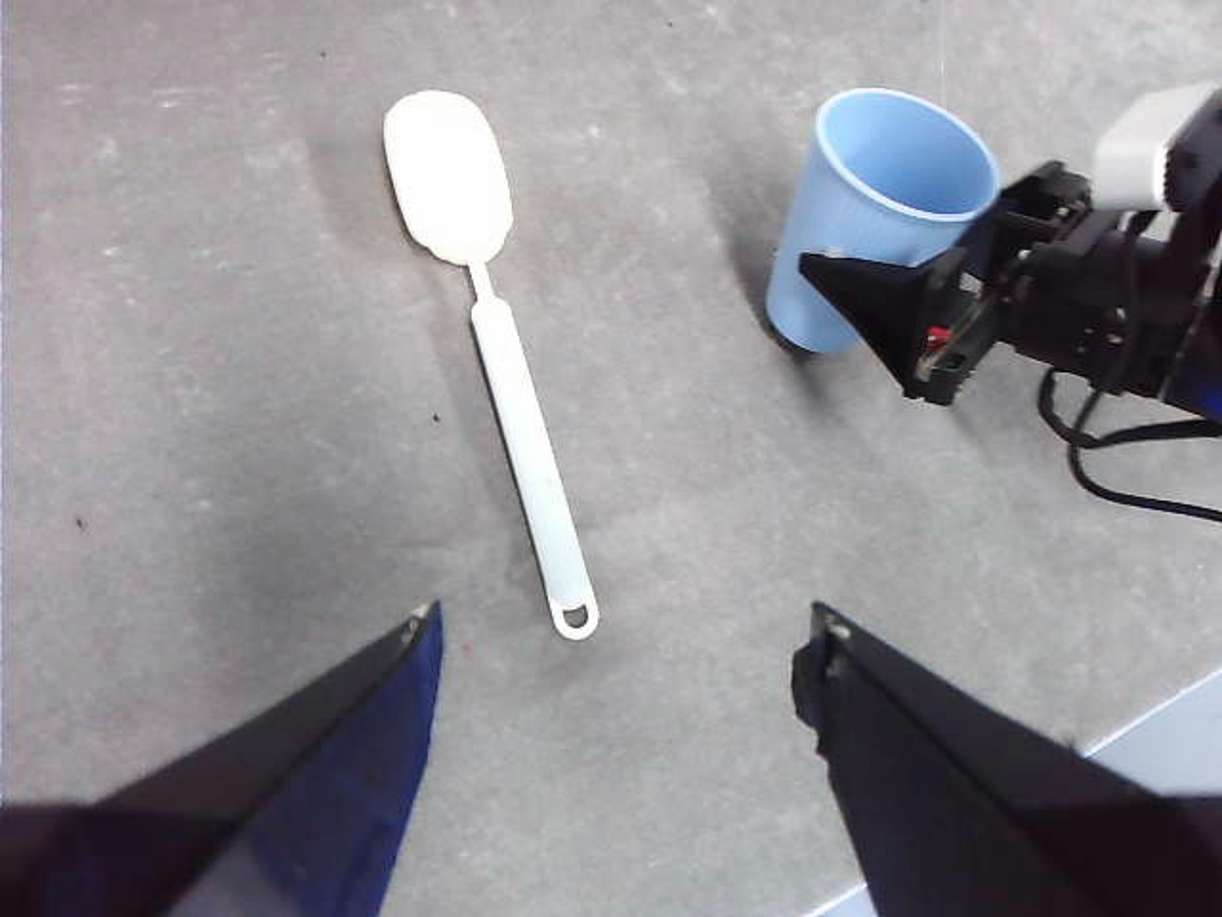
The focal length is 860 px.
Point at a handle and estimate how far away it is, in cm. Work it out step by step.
Location: (566, 581)
Edge pixels: (488, 295), (582, 638)
Size in the image = sqrt((582 - 488)^2 + (638 - 295)^2) = 356 px
Actual size ≈ 16.7 cm
Depth = focal length * actual size / size in the image = 860 * 16.7 / 356 = 40.3 cm
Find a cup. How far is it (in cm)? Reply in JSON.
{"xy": [898, 176], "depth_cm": 41.9}
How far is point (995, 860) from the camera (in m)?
0.08
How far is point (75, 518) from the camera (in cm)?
33.8
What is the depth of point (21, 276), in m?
0.38
